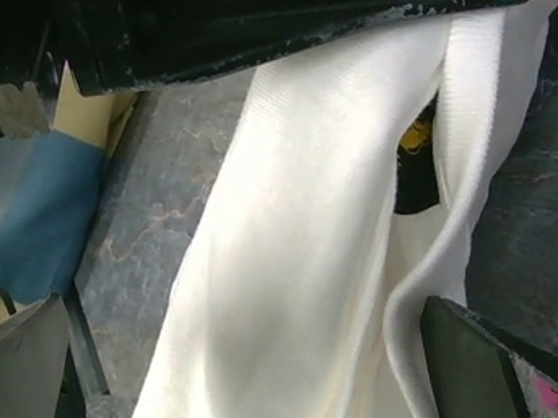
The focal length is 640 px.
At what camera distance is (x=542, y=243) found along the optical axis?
208mm

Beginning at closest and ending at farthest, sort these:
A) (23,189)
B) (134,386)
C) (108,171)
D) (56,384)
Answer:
(56,384) < (134,386) < (23,189) < (108,171)

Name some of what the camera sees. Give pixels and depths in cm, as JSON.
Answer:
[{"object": "t-shirt", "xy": [290, 370], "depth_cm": 14.3}]

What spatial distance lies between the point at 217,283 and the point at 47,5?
71 mm

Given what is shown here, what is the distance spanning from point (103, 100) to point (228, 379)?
17.92 inches

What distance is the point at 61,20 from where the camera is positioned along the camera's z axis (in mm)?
95

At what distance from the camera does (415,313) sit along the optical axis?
0.470 ft

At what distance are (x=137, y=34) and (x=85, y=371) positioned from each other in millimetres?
443

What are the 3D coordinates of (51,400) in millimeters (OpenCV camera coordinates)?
(-49, 42, 135)

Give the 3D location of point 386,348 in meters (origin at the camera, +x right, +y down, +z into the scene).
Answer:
(0.024, 0.032, 0.145)

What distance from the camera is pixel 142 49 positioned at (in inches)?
4.10

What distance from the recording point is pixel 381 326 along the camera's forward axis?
0.473 feet

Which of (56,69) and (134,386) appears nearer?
(56,69)

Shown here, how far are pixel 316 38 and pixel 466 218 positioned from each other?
0.050 m

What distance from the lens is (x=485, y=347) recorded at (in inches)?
4.43

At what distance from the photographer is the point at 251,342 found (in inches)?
5.62

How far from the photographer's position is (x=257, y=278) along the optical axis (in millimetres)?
139

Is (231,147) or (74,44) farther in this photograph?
(231,147)
